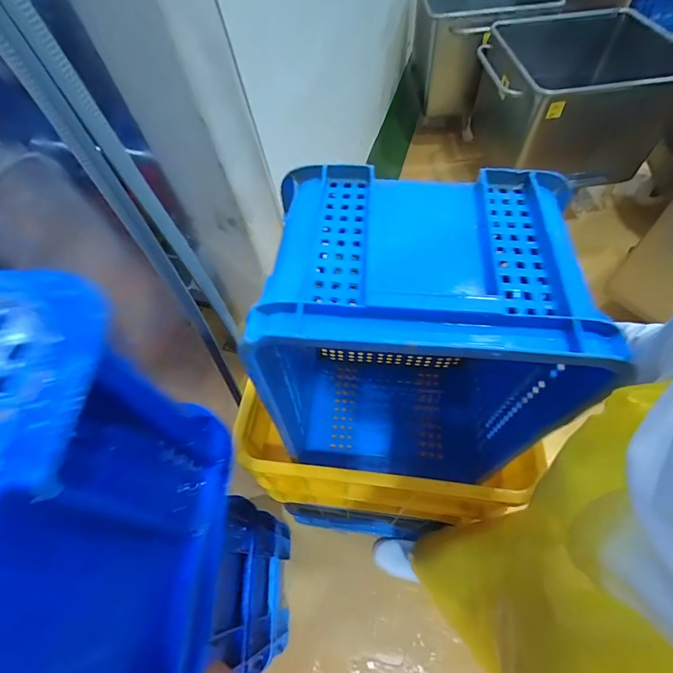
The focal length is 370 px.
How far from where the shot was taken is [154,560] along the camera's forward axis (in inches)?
11.02

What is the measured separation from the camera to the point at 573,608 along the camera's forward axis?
0.728ft

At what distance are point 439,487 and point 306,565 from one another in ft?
2.924

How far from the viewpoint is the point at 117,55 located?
2.290 feet

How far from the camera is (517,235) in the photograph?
0.397m

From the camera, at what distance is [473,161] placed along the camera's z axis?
1965 mm

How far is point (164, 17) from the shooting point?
617 mm

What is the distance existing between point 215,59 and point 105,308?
25.60 inches

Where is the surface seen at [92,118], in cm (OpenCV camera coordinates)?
(-24.2, -21.6, 37.1)

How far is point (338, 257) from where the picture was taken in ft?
1.268

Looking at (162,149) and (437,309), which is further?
(162,149)

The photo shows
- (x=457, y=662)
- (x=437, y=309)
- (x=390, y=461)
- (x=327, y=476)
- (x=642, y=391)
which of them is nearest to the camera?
(x=642, y=391)

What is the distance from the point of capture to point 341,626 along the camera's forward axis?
117.4cm

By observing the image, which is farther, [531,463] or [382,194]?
[531,463]

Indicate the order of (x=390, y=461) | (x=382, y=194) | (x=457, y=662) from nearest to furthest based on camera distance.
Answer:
(x=382, y=194) → (x=390, y=461) → (x=457, y=662)

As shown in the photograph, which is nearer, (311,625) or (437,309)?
(437,309)

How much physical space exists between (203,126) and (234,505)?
0.811 m

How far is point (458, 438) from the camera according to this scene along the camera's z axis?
0.771m

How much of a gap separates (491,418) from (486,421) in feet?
0.095

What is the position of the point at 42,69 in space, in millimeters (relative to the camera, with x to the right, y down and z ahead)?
(-258, -235, 329)

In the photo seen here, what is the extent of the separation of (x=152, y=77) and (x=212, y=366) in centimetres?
55.8

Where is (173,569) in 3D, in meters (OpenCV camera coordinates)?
(-0.134, 0.191, 0.307)

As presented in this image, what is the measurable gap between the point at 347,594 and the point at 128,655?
118.6 centimetres
